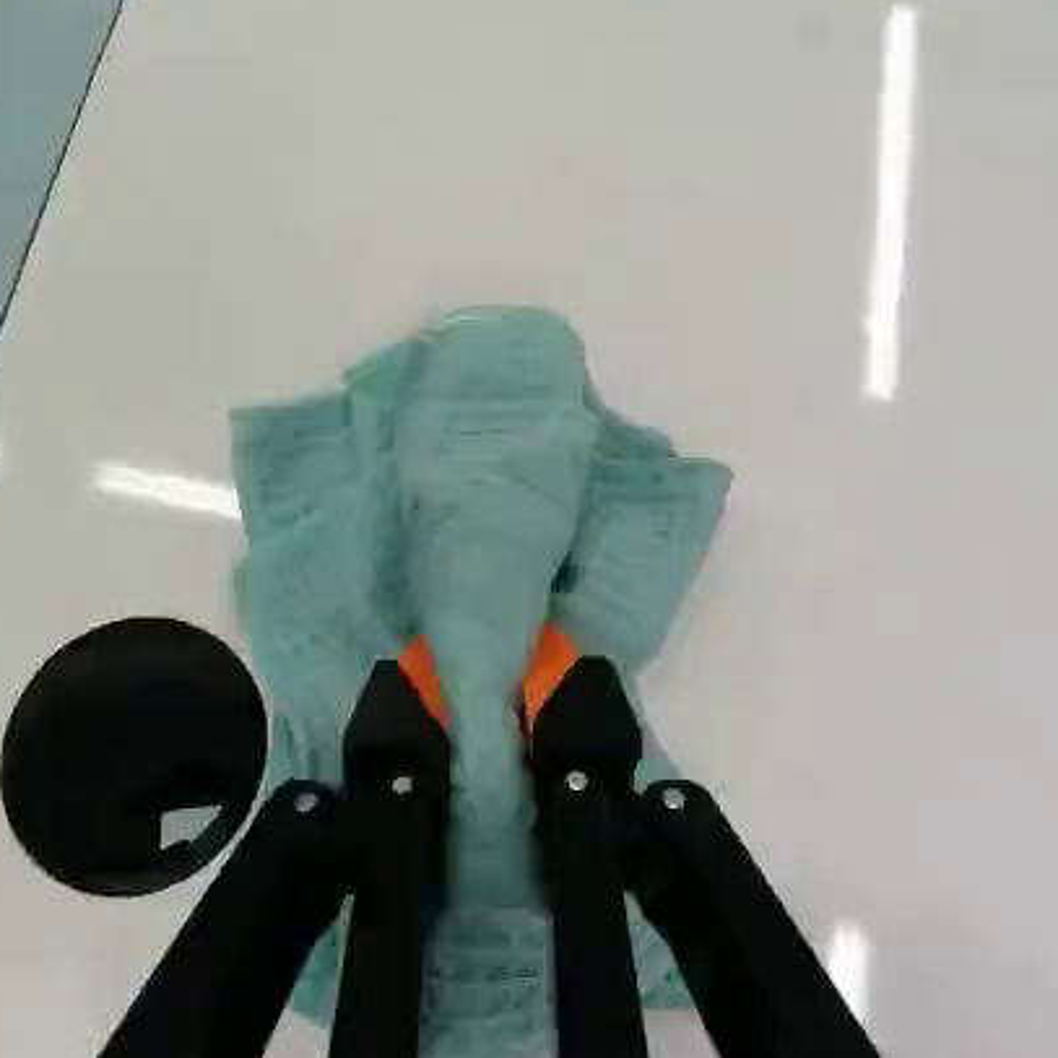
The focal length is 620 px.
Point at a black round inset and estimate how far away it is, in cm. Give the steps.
Pixel: (97, 747)
Opposite edges: (133, 619), (133, 895)
Apparent size = 895 - 619 = 276 px
True size ≈ 8.9 cm
Distance = focal length * true size / apparent size = 620 * 8.9 / 276 = 20.0 cm
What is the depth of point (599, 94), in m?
0.27
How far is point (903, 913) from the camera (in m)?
0.20
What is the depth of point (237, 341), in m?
0.24
